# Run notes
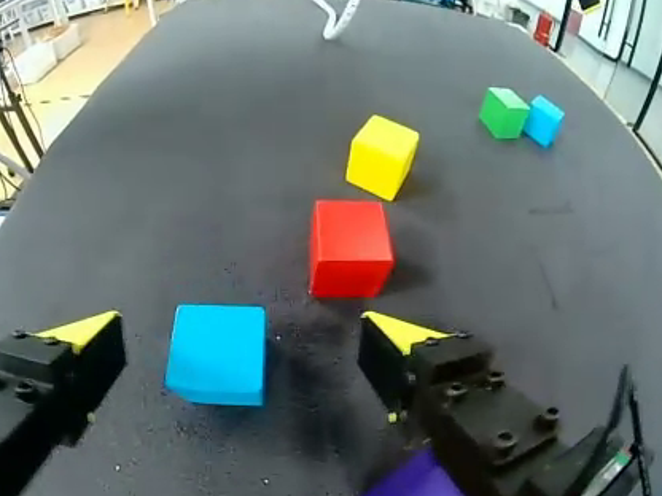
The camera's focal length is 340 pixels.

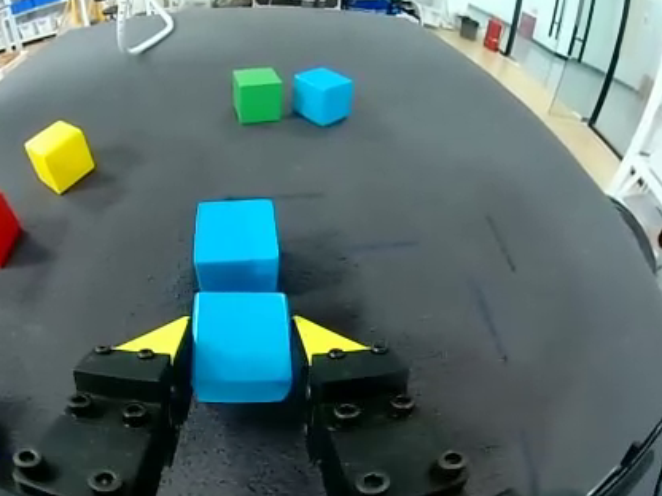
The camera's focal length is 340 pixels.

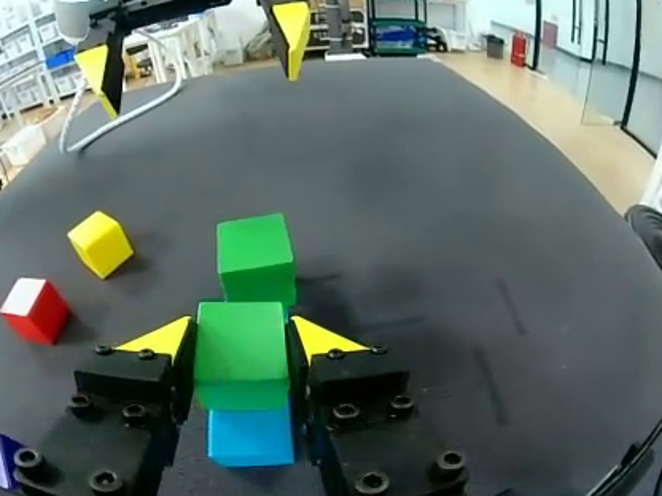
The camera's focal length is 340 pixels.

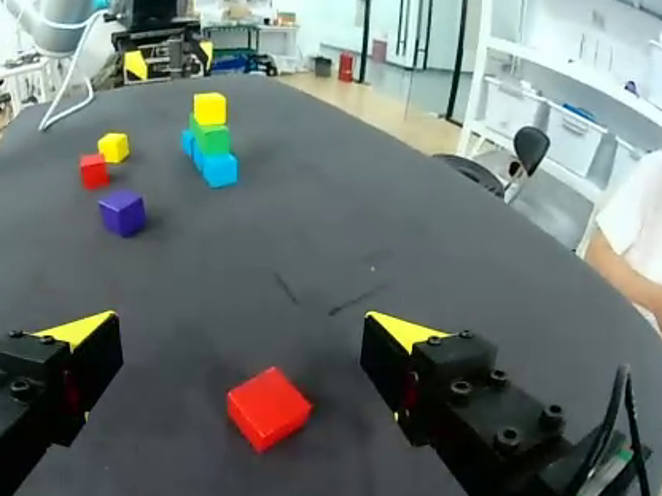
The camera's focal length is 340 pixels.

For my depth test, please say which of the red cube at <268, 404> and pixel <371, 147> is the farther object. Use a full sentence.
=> Of the red cube at <268, 404> and pixel <371, 147>, the more distant from the viewpoint is pixel <371, 147>.
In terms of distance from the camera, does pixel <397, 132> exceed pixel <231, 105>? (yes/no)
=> yes
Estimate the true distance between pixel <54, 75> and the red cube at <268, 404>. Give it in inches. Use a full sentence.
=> The direct distance between pixel <54, 75> and the red cube at <268, 404> works out to 168.6 in.
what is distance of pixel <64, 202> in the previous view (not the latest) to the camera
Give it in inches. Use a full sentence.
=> Pixel <64, 202> in the previous view (not the latest) appears at a camera distance of 9.8 in.
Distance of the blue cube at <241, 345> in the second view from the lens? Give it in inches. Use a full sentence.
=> Judging by eye, the blue cube at <241, 345> in the second view is 3.6 in from the camera.
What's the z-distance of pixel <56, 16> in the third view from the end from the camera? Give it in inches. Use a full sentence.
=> Along the camera's viewing axis, pixel <56, 16> in the third view from the end is 92.3 in out.
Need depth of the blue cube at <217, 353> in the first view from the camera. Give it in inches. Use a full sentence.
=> The blue cube at <217, 353> in the first view lies at roughly 3.8 in from the camera.
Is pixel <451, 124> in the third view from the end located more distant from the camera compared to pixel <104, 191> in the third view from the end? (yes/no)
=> yes
